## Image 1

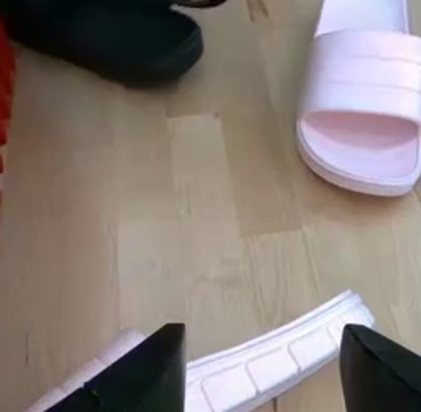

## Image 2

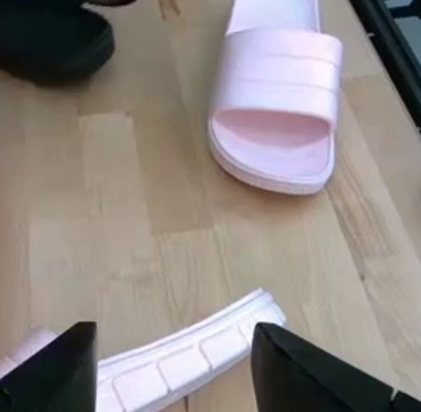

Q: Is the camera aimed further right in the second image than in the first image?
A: Yes.
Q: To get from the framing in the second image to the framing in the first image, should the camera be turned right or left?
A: Left.
